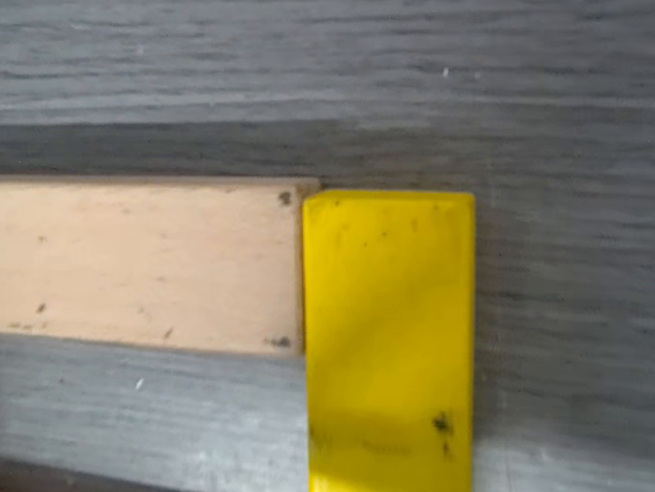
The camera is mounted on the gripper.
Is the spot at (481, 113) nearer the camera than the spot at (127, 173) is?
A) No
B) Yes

B) Yes

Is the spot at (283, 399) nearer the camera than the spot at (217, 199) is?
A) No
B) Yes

A) No

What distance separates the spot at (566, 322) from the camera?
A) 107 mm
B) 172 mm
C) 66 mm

A) 107 mm

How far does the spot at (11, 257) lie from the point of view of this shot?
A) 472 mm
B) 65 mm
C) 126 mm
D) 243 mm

C) 126 mm

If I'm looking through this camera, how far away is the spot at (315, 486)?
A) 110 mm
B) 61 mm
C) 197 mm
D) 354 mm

A) 110 mm

